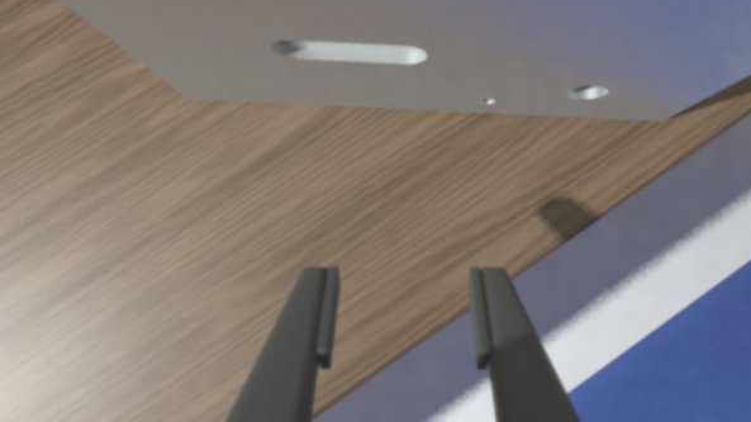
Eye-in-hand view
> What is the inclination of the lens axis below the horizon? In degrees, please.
Approximately 84 degrees
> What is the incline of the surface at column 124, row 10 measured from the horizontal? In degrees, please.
Approximately 90 degrees
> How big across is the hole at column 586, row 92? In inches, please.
Approximately 0.5 in
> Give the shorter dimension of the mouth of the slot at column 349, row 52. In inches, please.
Approximately 0.5 in
